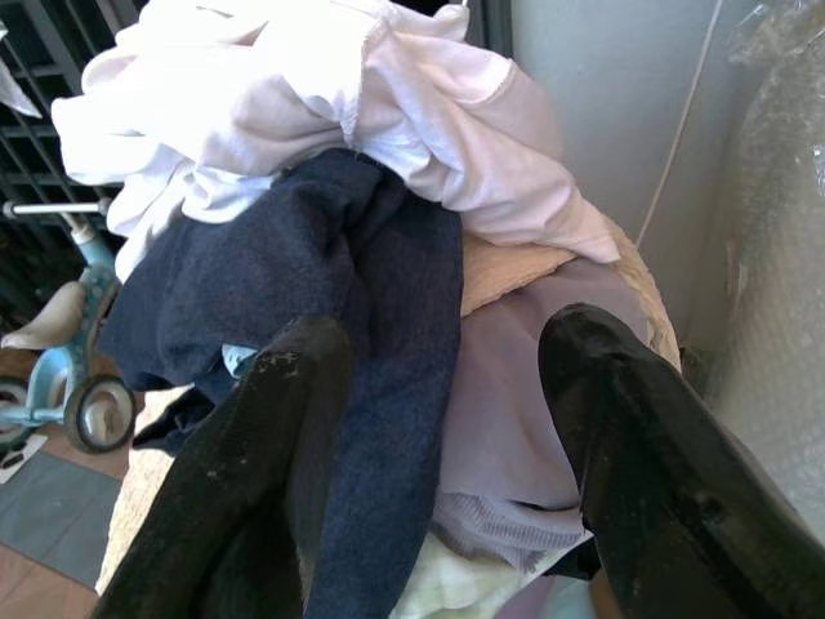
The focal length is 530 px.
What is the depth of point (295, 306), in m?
0.178
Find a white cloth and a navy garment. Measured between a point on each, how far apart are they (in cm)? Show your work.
White cloth: at (215, 93), depth ≈ 19.6 cm
Navy garment: at (339, 244), depth ≈ 19.2 cm
Difference across the image ≈ 7.4 cm
Depth difference = 19.6 − 19.2 = 0.4 cm
Distance = √(difference across the image² + depth difference²) = √(7.4² + 0.4²) = 7.4 cm
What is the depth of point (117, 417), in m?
1.105
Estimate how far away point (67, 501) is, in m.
1.034
